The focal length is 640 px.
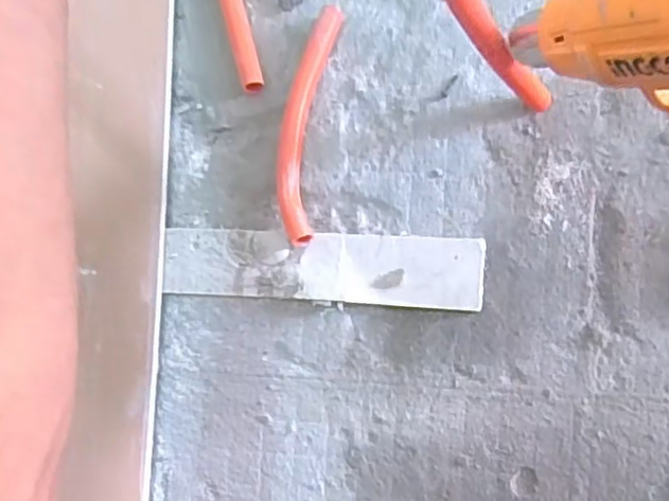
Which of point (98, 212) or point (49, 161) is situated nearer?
point (49, 161)

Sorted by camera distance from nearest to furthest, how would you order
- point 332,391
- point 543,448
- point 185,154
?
point 543,448
point 332,391
point 185,154

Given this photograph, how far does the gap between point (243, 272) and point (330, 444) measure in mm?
177

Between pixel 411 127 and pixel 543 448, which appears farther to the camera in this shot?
pixel 411 127

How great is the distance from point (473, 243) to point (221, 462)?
31.0 cm

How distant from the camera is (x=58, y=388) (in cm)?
21.5

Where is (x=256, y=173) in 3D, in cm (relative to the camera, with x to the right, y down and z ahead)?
(-7.0, -6.8, 62.9)

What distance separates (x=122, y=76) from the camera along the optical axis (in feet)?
1.954

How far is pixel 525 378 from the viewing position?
1.736 feet

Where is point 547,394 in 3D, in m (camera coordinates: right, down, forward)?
(0.185, 0.126, 0.523)

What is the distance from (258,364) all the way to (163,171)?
20.2 centimetres

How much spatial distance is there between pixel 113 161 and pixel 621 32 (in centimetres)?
41.5

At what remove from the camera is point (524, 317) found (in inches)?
21.17

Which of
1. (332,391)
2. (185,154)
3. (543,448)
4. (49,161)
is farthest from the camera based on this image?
(185,154)

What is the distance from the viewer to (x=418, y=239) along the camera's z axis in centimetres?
56.5

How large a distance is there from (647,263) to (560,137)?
0.133m

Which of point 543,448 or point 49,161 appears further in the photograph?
point 543,448

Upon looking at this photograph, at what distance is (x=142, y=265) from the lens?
1.963 ft

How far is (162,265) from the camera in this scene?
621 millimetres

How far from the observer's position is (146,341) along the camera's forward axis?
0.598m

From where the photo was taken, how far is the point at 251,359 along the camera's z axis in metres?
0.598

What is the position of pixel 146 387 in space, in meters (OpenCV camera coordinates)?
(-0.171, 0.131, 0.599)

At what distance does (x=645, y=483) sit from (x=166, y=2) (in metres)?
0.614
